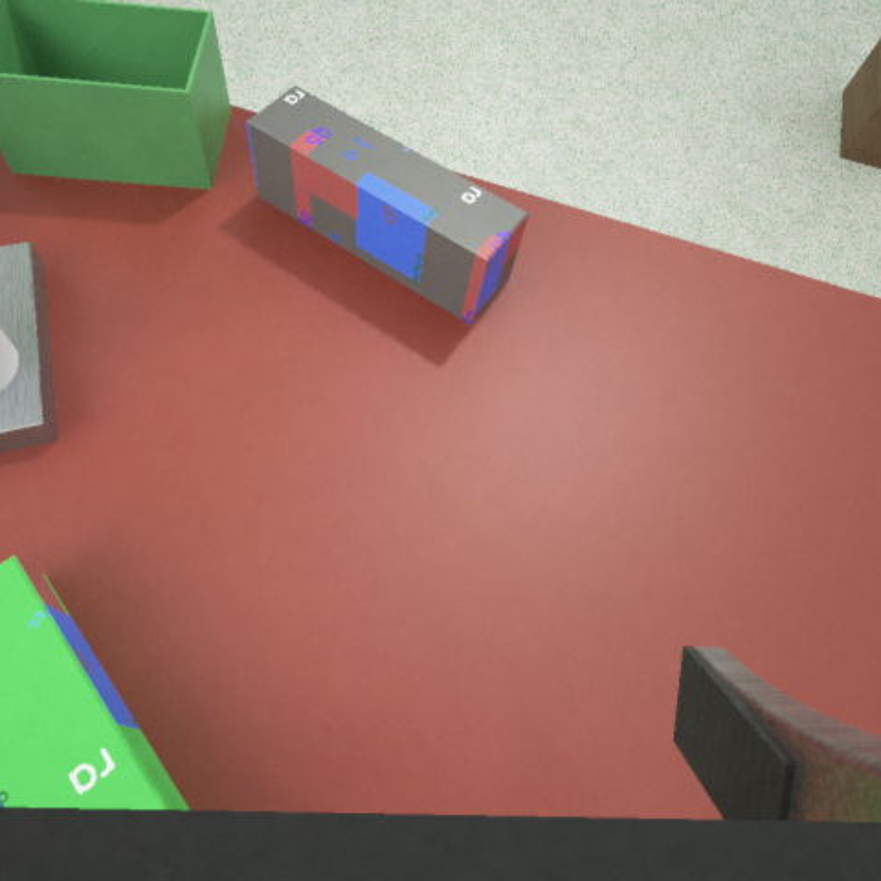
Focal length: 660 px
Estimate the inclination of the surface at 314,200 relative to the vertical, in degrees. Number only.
0
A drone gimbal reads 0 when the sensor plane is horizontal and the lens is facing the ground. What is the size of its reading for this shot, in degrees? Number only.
28
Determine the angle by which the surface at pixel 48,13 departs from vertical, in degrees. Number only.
0
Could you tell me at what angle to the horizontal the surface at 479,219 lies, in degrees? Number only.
0
